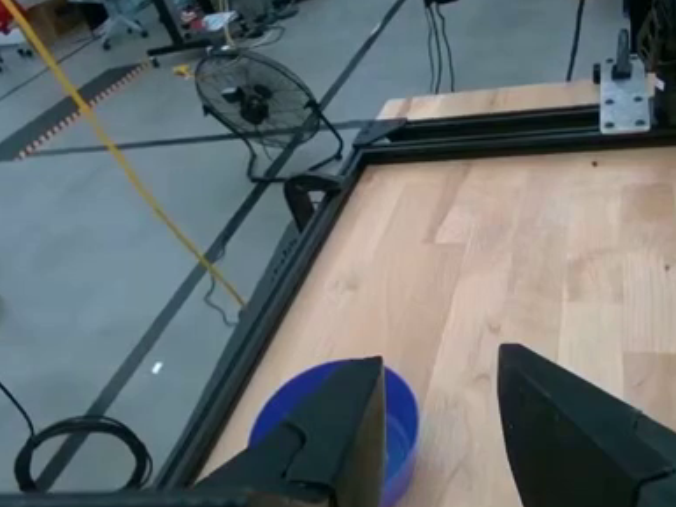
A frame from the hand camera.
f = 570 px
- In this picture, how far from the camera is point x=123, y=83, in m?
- roughly 4.879 meters
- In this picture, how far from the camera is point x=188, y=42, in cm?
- roughly 502.4 centimeters
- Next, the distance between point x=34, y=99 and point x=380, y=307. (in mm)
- roughly 5593 millimeters
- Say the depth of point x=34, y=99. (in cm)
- roughly 522.1 centimeters
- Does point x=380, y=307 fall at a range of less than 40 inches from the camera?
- yes
